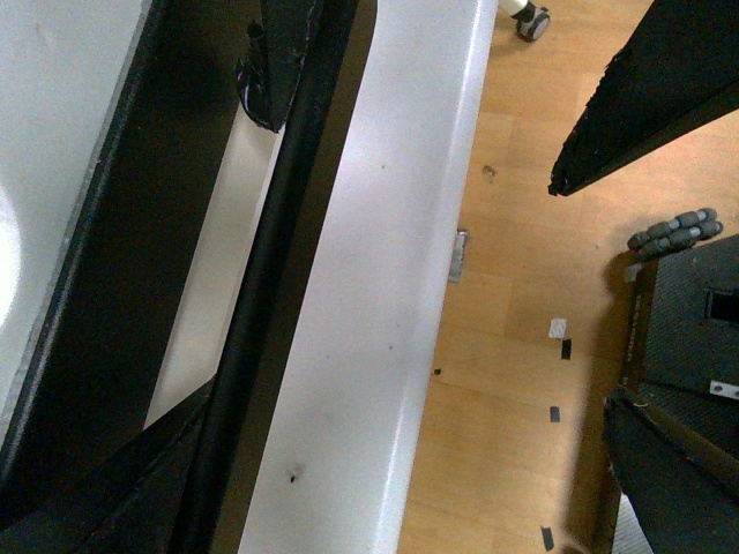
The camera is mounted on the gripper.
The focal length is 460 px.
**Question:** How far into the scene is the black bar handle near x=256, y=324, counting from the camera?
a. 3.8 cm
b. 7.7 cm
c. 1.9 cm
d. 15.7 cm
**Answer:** b.

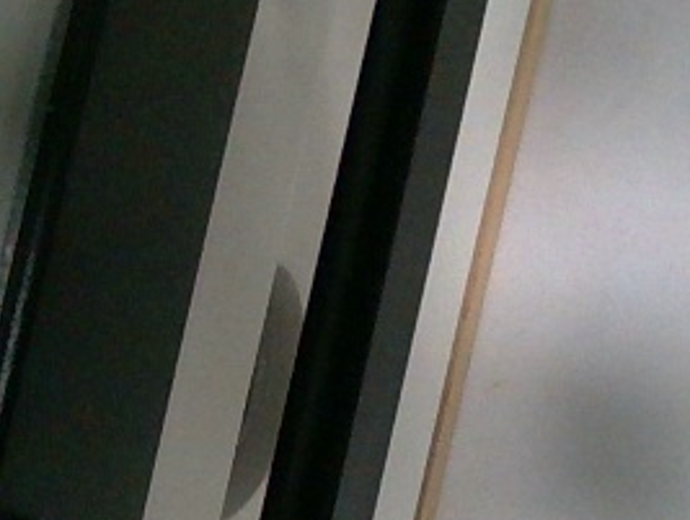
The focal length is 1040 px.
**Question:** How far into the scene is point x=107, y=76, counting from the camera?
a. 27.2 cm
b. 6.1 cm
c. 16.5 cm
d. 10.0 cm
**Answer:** d.

